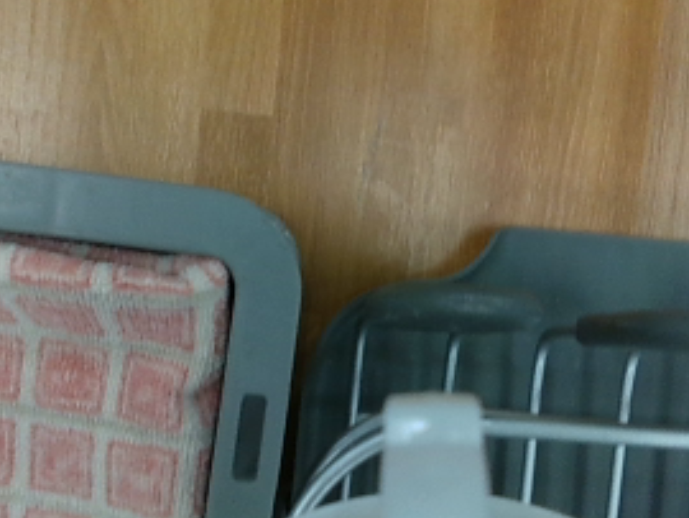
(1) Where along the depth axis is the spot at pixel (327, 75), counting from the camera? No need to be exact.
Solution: around 30 cm
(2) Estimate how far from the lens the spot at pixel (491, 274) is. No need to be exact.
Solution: around 29 cm
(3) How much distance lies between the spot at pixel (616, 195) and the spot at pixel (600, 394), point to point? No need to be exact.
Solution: around 8 cm
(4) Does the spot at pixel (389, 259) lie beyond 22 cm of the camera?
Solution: yep
